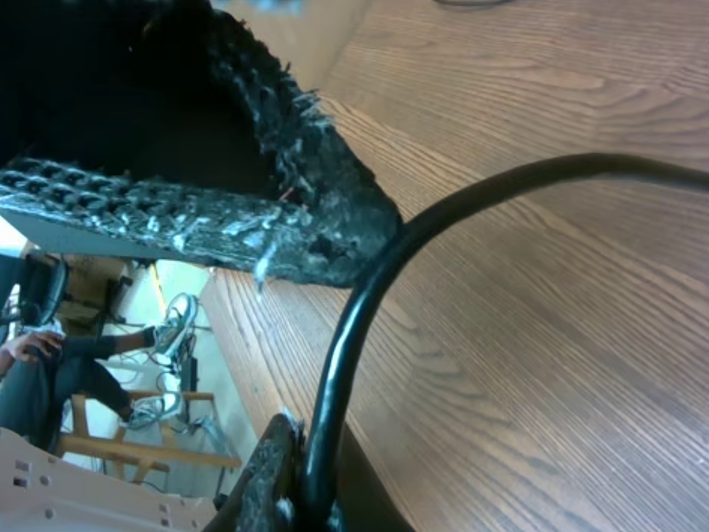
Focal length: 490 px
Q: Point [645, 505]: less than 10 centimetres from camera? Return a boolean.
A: False
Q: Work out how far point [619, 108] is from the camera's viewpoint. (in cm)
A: Around 42.8 centimetres.
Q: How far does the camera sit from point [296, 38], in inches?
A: Around 30.1 inches.
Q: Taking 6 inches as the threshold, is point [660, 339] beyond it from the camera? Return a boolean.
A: True
